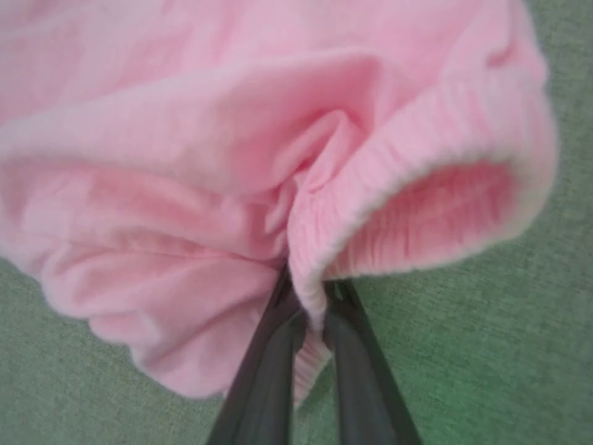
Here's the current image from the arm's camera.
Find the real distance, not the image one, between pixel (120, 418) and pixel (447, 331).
0.125 meters.
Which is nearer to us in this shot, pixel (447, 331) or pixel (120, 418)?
Pixel (447, 331).
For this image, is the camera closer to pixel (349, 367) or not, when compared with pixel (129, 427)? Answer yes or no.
Yes.
